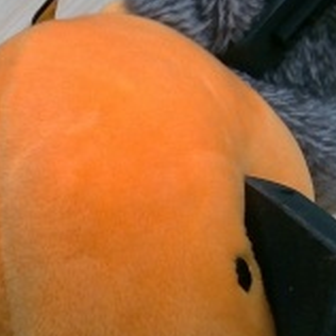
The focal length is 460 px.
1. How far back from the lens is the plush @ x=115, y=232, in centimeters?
7.7 centimeters
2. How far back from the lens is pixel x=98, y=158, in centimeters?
8.2 centimeters
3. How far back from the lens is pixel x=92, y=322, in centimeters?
7.3 centimeters
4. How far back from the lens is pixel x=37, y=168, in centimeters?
8.1 centimeters
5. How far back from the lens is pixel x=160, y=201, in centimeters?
8.2 centimeters
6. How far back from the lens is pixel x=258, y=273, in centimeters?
9.0 centimeters
